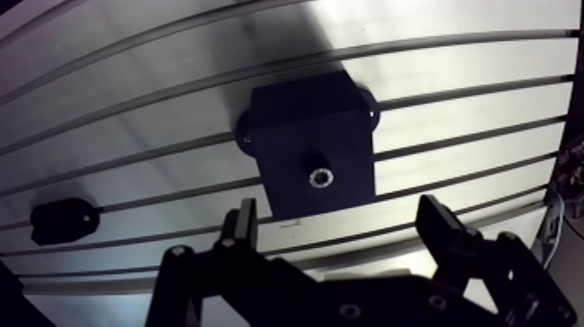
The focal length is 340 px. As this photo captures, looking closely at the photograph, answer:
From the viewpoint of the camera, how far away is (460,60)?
0.790 ft

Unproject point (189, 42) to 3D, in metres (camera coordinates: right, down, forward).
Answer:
(-0.067, -0.092, 0.228)

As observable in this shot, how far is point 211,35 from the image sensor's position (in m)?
0.23

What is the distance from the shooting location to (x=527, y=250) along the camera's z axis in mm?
107

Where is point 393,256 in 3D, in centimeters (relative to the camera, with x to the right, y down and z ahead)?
(13.0, 10.2, 35.6)

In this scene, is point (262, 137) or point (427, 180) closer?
point (262, 137)

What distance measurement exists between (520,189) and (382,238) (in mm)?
188

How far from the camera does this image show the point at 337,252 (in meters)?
0.37

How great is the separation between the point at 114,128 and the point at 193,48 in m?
0.10

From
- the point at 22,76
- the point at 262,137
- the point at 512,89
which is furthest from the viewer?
the point at 512,89

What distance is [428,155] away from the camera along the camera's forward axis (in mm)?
295

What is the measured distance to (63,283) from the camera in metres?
0.40

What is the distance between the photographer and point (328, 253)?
36.7 centimetres

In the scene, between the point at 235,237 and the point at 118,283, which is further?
the point at 118,283

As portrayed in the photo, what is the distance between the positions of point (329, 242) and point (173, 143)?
198 millimetres

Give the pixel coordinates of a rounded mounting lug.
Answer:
[372, 110]

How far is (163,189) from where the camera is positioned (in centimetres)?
30.5

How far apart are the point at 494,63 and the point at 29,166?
0.47 meters
